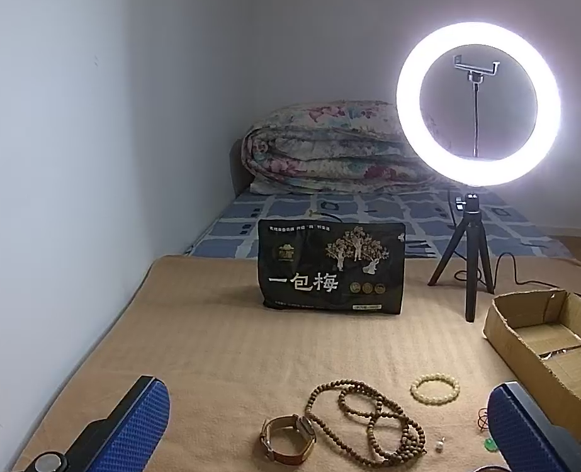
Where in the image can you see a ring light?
[478,106]

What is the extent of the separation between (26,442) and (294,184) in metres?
1.17

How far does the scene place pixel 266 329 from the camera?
584mm

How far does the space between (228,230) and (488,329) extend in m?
0.75

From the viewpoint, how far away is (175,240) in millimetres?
916

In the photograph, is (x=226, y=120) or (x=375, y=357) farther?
(x=226, y=120)

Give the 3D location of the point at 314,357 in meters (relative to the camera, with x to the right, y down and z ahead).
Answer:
(0.031, 0.166, 0.511)

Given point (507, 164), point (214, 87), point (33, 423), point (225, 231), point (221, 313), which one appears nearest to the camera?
point (33, 423)

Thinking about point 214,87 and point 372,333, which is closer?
point 372,333

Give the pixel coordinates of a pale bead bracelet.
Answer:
[435, 387]

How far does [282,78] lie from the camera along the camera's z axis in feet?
5.59

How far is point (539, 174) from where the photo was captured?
1721 millimetres

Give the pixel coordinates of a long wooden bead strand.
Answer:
(374,430)

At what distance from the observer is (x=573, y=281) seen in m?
0.66

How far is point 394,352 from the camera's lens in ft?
1.67

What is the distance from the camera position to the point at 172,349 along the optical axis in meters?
0.54

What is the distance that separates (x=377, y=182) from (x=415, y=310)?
824 millimetres

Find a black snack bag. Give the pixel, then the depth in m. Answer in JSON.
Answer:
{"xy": [333, 275], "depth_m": 0.613}

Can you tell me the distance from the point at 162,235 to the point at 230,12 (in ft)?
2.96

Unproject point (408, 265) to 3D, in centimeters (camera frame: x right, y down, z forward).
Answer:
(24.4, 6.0, 77.4)

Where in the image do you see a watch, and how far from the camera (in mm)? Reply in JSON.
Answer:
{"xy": [287, 437], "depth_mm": 380}

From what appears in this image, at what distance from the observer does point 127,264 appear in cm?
68.3
